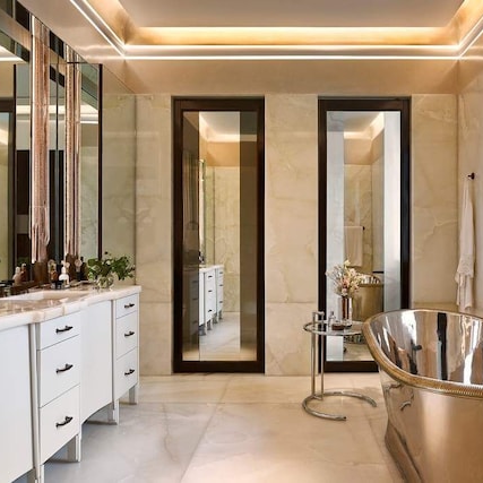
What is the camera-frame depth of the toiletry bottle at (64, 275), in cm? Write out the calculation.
Edges: (63, 263), (63, 287)
True span across the view ≈ 15.8 cm
Span in pixels = 287 - 263 = 24 px
Focal length ≈ 490 px
Depth = focal length * true span / span in pixels = 490 * 15.8 / 24 = 322.6 cm
